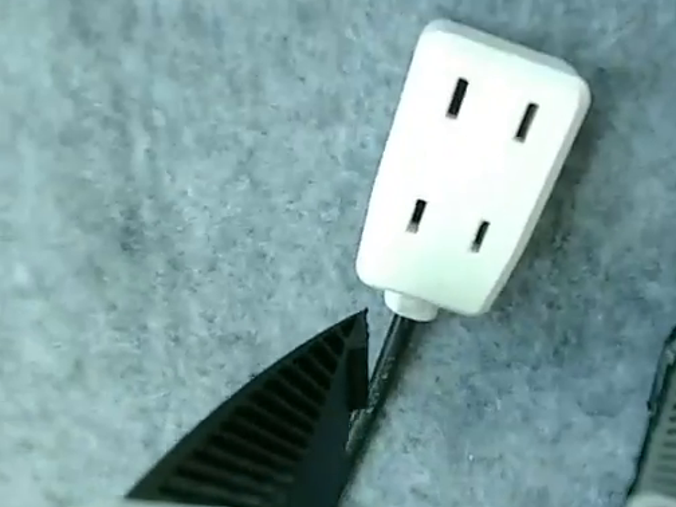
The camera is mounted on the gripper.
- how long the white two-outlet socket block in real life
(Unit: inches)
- Somewhere around 2.4 inches.
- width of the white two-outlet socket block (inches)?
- 1.2 inches
